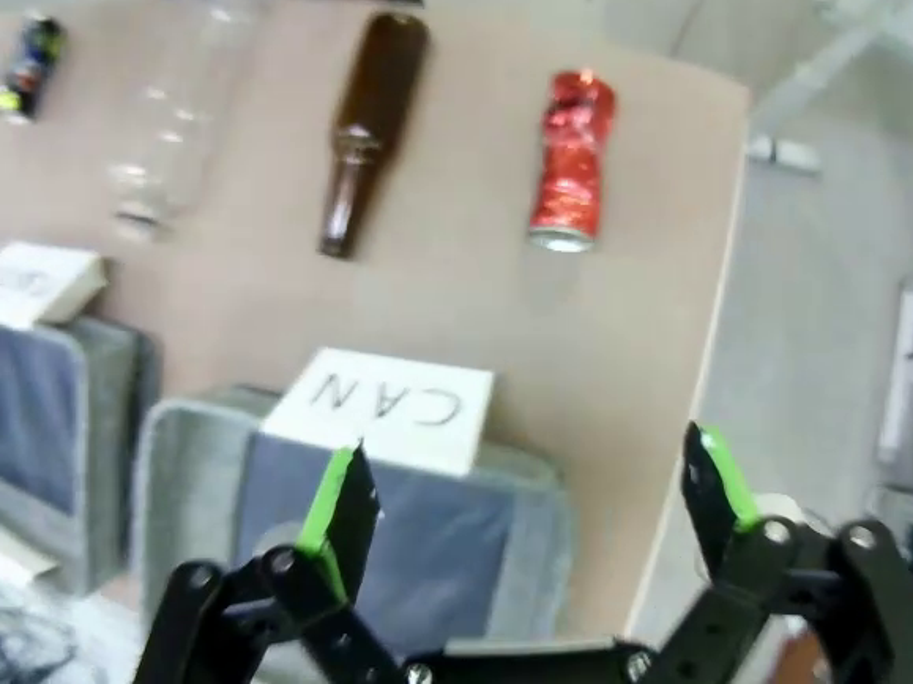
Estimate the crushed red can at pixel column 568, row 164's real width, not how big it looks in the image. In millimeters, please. 43 mm
